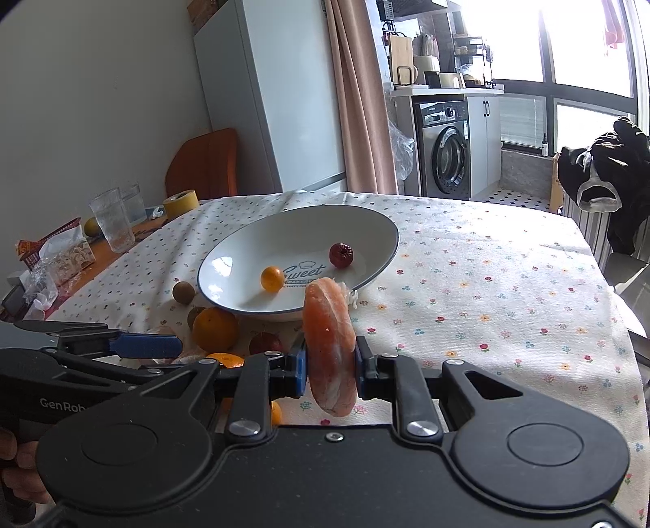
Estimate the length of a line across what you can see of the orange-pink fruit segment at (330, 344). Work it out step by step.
Physical size ≈ 6.4 cm
Edges: (321, 278), (340, 417)
Apparent size = √((340 − 321)² + (417 − 278)²) = 140 px
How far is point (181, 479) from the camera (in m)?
0.038
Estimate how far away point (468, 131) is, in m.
1.776
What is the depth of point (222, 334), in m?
0.227
